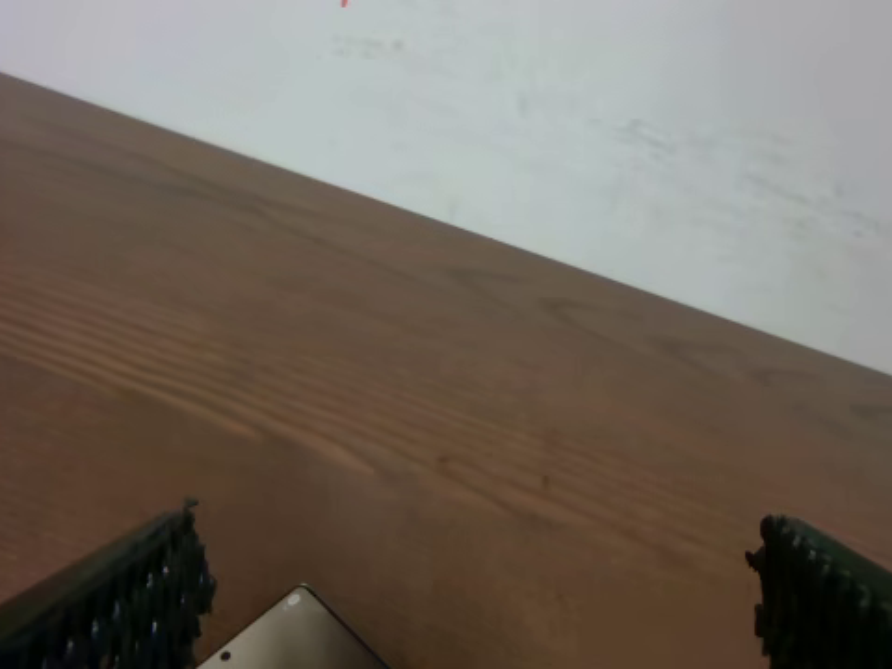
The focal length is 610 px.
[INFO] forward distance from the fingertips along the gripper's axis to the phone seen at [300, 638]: 3.4 inches
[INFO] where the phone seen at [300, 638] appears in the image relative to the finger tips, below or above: below
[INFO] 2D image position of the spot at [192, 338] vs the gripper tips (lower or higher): higher
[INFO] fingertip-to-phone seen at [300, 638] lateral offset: 3.0 inches left
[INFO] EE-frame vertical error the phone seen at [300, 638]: 5.4 inches down
